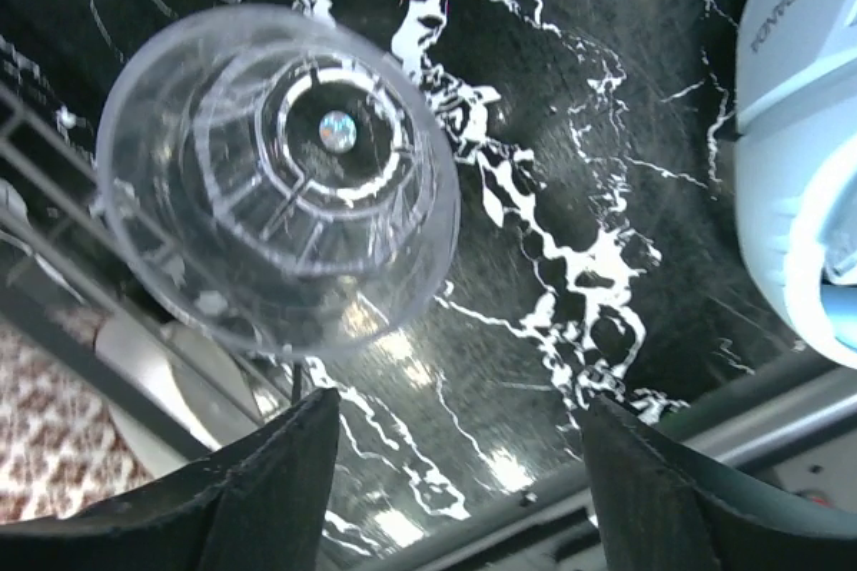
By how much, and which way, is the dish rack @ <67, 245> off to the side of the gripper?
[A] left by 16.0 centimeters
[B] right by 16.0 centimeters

A

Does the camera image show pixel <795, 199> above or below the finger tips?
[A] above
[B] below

A

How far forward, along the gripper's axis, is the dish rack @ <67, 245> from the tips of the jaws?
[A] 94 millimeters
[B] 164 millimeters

A

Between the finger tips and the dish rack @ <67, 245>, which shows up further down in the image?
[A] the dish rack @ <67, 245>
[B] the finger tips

B

